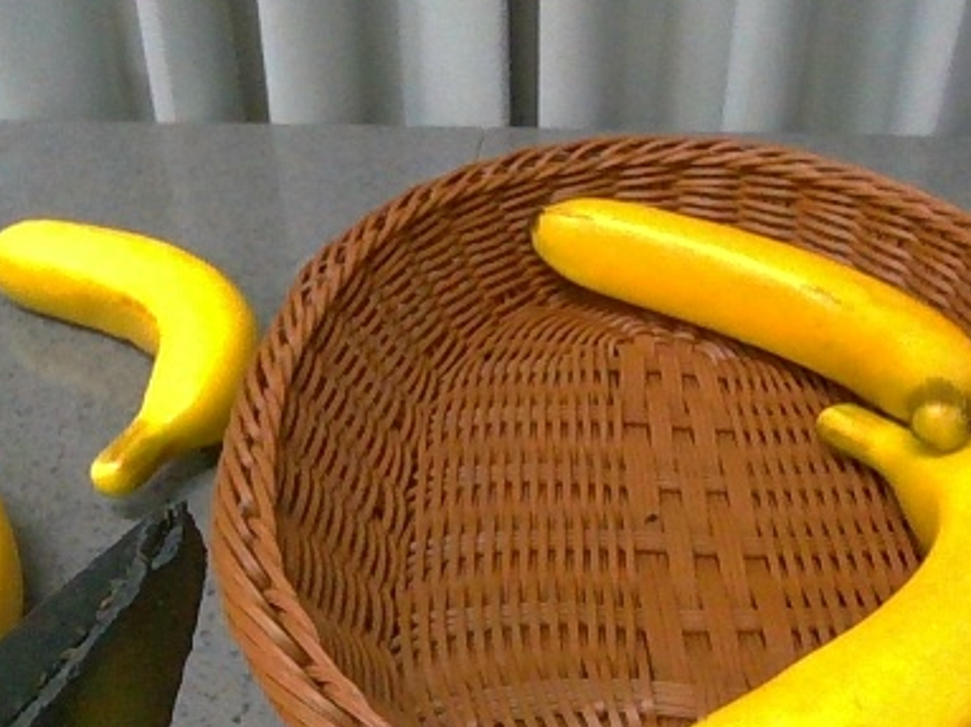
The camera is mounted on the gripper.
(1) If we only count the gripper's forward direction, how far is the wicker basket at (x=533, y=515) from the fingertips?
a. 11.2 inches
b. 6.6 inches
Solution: b. 6.6 inches
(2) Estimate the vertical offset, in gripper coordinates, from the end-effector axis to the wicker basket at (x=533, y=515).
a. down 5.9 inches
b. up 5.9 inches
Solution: a. down 5.9 inches
